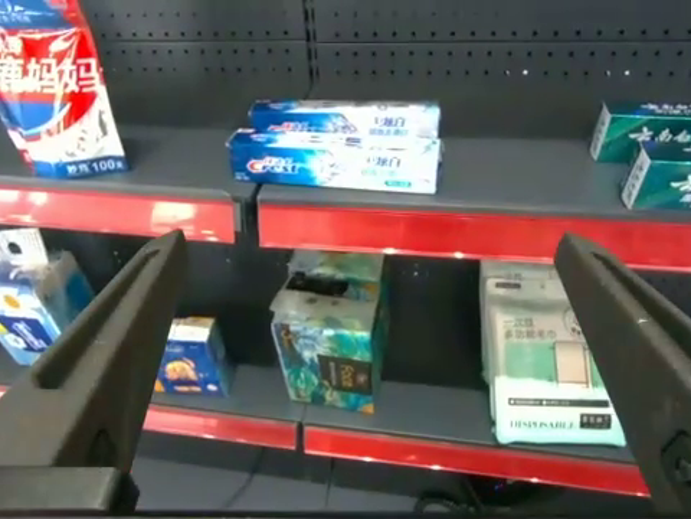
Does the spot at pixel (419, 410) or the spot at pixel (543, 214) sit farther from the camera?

The spot at pixel (419, 410), by depth.

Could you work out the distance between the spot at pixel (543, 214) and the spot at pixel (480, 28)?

They're about 29.8 centimeters apart.

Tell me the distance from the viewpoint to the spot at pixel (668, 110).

Close to 44.1 centimeters.

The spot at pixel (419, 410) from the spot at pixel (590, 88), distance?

Roughly 48.6 centimeters in a straight line.

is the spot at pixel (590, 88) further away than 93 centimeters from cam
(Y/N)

N

